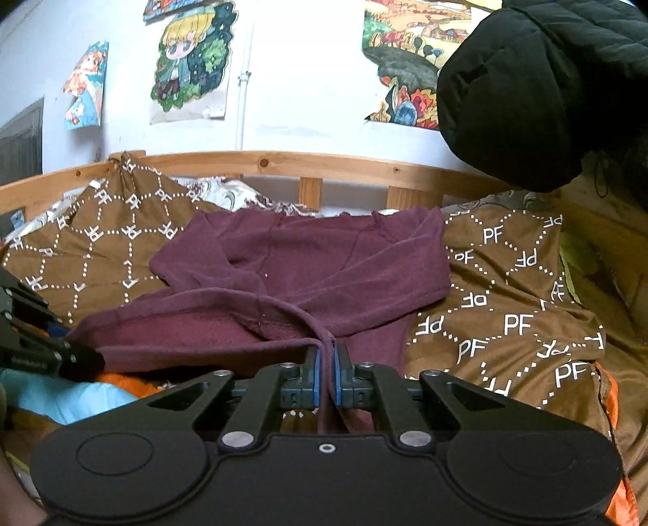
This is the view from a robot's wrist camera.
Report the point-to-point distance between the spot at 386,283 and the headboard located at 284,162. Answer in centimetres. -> Roughly 39.0 cm
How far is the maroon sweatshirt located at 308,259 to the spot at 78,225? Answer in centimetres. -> Roughly 41.3 cm
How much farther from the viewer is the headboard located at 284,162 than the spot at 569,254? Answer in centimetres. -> Roughly 28.2 cm
